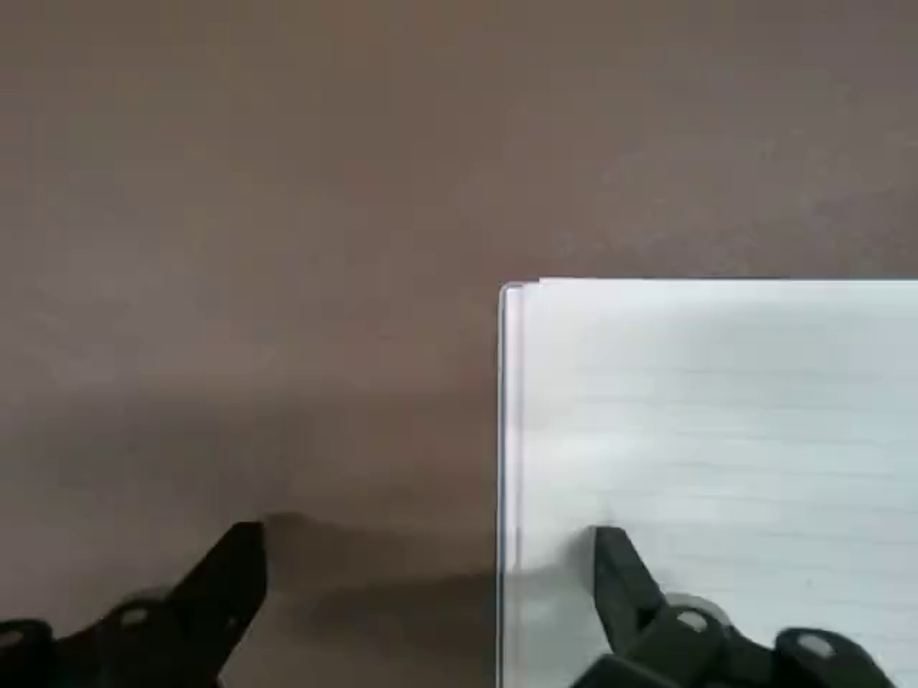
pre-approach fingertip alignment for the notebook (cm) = 7.8 right; 3.4 up
